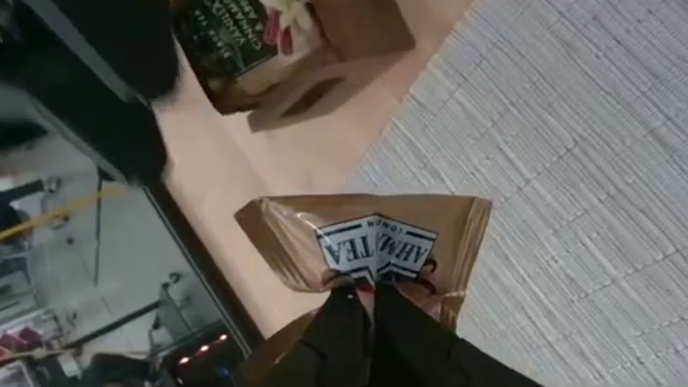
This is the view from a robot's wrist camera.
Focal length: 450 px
Input: Point (200, 4) is how far from point (582, 260) (cm)?
Output: 20.1 centimetres
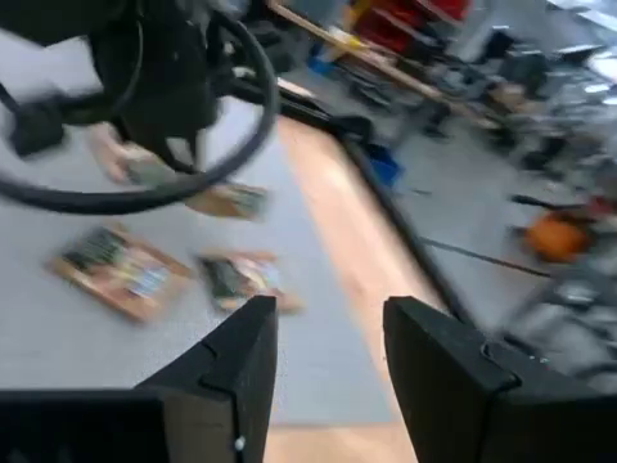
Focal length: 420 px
Input: Point (573, 116) is how far from point (241, 62) (cm)?
Output: 538.3 centimetres
